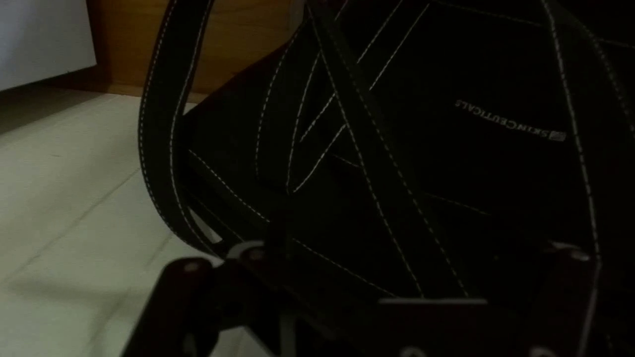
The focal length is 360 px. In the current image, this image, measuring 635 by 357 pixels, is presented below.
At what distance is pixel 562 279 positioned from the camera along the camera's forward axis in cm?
9.5

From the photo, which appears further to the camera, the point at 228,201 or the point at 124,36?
the point at 124,36

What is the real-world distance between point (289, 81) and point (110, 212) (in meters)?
0.207

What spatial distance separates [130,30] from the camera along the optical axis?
23.94 inches

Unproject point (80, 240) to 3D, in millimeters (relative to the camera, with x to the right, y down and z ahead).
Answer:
(-195, 49, 296)

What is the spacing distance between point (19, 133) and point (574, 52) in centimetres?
58.6

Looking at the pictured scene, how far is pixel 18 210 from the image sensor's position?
0.322m

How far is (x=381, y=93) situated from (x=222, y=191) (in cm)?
16.5

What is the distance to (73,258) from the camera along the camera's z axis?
0.914 feet

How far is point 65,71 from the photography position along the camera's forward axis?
20.49 inches

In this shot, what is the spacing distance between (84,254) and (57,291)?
0.129 ft

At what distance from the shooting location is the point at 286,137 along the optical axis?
27.6 cm

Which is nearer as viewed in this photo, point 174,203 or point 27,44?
point 174,203

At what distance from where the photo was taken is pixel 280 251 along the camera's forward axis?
0.400 feet

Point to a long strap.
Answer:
(377, 158)

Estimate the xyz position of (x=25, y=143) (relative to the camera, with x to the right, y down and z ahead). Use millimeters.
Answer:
(-355, -45, 439)

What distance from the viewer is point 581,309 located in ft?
0.275

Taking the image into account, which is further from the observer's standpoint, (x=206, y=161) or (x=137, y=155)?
(x=137, y=155)
